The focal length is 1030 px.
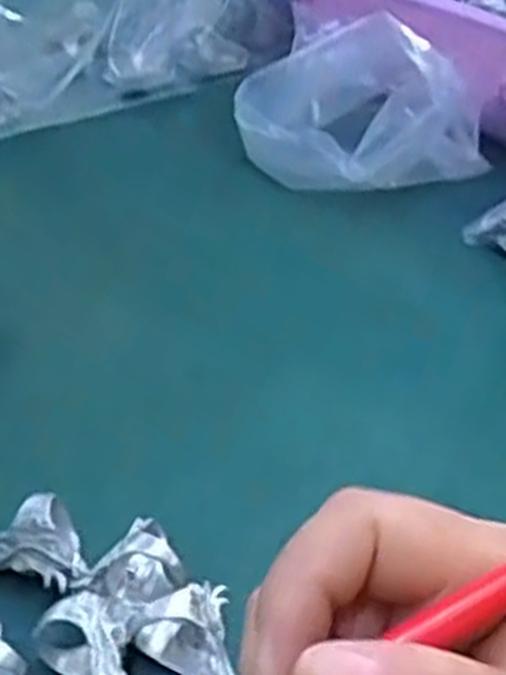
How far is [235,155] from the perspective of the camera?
1.892 feet

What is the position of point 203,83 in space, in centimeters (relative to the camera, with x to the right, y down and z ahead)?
(-2.9, -15.3, 64.0)

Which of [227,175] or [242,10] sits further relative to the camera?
[242,10]

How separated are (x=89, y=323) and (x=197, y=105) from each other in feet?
0.660

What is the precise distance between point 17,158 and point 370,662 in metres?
0.439

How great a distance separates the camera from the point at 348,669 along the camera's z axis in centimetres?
19.2

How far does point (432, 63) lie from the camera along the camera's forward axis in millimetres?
501

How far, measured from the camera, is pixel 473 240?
0.518 metres

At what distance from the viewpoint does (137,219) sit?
54.3 cm

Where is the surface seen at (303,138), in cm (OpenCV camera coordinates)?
(2.7, -10.2, 53.7)

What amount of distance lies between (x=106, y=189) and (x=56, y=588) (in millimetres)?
270

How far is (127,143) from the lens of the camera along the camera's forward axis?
23.29 inches

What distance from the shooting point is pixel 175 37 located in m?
0.651

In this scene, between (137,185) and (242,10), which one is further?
(242,10)

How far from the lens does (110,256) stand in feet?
1.697

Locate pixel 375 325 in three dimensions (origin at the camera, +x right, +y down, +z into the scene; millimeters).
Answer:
(58, -5, 485)

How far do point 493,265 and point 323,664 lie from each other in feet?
1.139

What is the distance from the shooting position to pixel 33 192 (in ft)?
1.800

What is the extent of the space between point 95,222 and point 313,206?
0.371 ft

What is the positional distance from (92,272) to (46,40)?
0.198m
